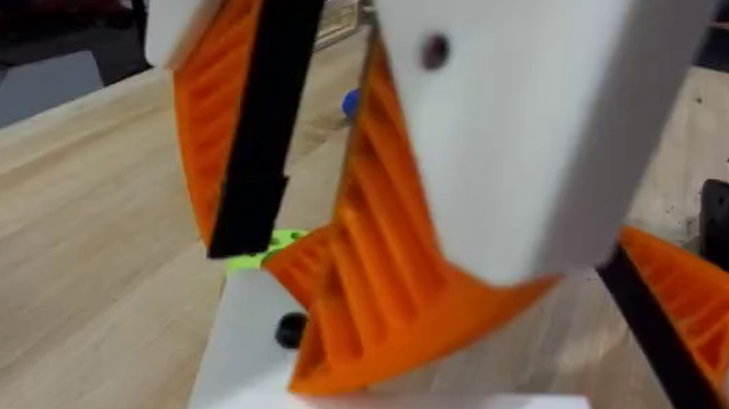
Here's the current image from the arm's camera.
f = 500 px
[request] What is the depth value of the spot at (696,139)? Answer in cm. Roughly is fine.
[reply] It's about 62 centimeters away.
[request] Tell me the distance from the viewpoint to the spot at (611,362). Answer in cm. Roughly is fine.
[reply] 35 centimeters, roughly.
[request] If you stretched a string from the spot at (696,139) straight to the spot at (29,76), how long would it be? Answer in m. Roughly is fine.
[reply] Just about 1.56 meters.
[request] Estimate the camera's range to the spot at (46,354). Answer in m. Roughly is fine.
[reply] Roughly 0.33 meters.
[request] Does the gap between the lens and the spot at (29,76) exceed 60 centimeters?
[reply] Yes.
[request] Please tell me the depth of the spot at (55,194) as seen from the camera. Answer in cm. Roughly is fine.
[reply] About 47 centimeters.
